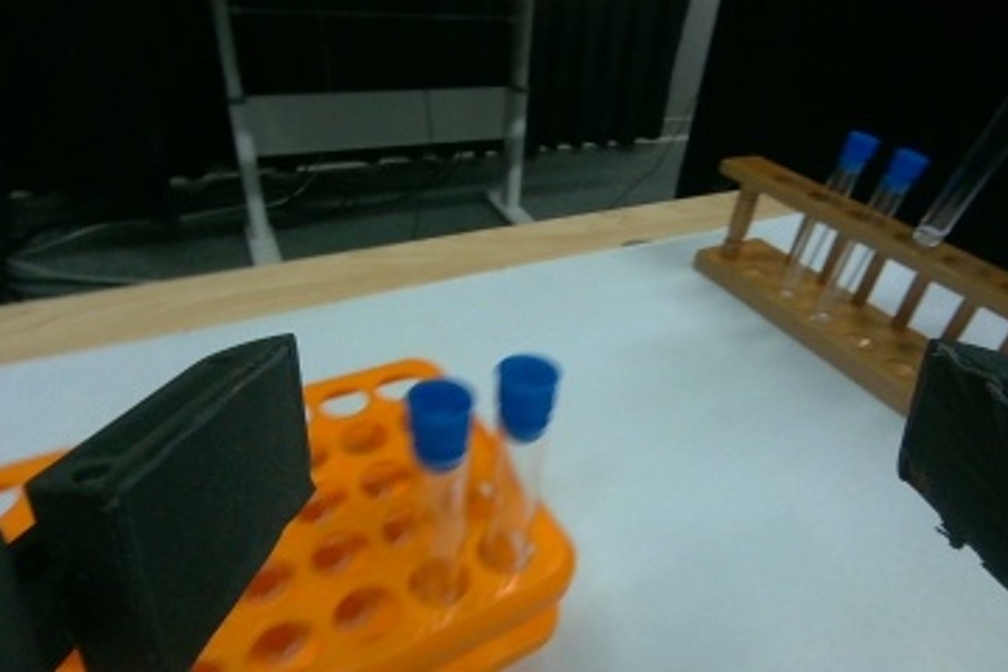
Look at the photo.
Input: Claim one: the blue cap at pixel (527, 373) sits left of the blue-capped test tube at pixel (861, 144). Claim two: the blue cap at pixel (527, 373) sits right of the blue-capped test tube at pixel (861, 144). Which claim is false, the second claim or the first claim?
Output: the second claim
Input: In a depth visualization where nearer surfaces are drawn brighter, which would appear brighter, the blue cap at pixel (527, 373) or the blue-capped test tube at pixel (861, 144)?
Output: the blue cap
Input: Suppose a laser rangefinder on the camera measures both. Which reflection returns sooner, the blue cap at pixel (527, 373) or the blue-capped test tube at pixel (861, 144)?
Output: the blue cap
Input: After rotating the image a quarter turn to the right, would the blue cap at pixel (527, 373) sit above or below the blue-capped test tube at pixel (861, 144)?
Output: above
